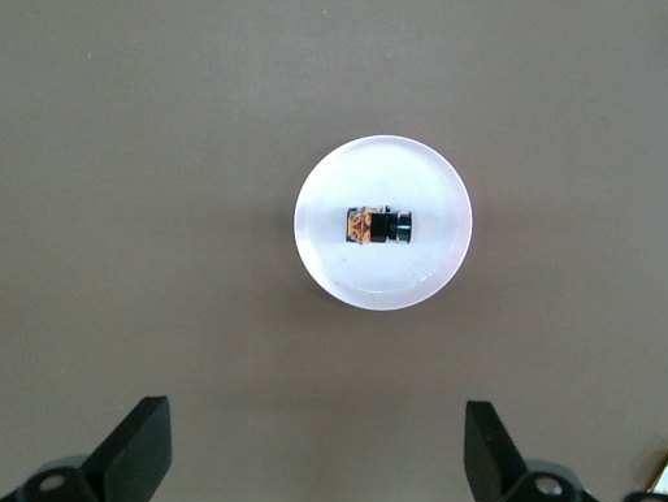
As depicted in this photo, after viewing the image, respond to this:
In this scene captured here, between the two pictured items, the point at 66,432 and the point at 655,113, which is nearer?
the point at 655,113

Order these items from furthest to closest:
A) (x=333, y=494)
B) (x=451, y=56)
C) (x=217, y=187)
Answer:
1. (x=333, y=494)
2. (x=217, y=187)
3. (x=451, y=56)

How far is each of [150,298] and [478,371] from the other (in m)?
0.38

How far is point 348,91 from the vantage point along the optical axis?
50.5 centimetres

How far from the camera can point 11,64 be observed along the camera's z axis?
511 mm

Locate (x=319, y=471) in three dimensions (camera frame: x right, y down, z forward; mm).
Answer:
(-17, 261, 606)

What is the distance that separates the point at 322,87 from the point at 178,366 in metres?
0.35

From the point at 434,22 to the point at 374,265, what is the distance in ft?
0.84

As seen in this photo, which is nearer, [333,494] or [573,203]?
[573,203]

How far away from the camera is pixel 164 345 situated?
0.58 meters

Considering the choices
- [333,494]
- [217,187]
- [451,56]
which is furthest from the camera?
[333,494]

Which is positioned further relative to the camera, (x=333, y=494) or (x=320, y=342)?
(x=333, y=494)

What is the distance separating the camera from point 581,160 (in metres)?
0.51

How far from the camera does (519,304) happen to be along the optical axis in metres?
0.55

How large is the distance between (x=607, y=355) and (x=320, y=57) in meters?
0.46

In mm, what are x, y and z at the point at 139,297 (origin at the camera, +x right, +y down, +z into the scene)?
(-213, 50, 564)

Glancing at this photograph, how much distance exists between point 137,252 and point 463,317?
36.4 cm

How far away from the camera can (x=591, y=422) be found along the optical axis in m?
0.58

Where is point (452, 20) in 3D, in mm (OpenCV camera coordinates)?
(118, -230, 485)

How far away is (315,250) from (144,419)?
1.334ft

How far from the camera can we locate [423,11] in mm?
484

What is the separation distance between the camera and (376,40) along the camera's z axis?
49.3cm

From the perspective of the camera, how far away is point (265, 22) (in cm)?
49.3
